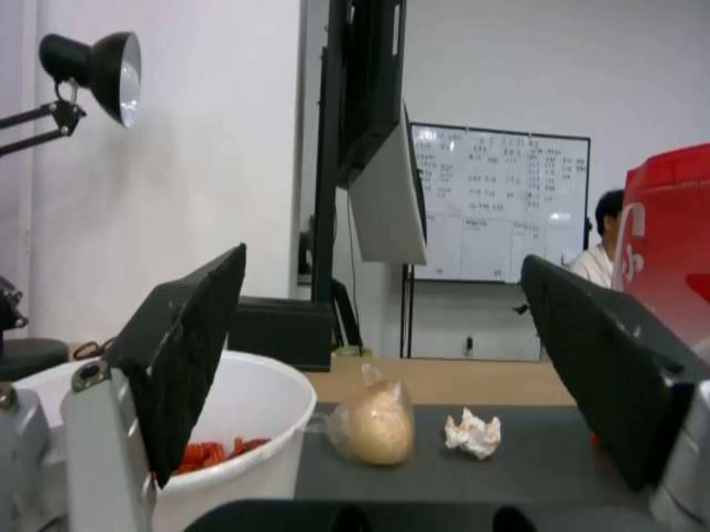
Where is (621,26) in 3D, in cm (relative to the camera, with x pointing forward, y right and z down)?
(316.8, 237.8, -160.8)

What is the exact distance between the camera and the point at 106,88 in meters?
0.600

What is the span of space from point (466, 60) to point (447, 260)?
1310 mm

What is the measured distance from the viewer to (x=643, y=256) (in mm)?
391

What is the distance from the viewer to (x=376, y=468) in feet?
1.319

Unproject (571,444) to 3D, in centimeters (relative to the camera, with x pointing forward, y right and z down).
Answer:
(48.4, 29.5, 18.1)

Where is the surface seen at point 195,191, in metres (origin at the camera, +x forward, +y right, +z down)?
(0.796, -0.352, -0.127)

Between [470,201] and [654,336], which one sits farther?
[470,201]

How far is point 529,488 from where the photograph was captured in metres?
0.381

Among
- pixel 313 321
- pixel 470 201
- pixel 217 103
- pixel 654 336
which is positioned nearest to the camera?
pixel 654 336

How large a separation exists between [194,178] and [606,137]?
3624 mm

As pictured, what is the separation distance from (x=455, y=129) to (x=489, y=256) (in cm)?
86.3

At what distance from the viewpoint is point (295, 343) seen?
700mm

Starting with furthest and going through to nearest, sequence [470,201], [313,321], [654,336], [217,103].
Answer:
[470,201] → [217,103] → [313,321] → [654,336]

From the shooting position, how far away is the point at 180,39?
0.784m

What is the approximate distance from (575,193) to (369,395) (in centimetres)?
339.6

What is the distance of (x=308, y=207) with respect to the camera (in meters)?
3.029

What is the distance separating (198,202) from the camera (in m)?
0.798

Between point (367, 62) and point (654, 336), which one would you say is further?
point (367, 62)

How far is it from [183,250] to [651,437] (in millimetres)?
846

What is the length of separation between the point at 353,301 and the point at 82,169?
2386 millimetres

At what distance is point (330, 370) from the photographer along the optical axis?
2.352 ft
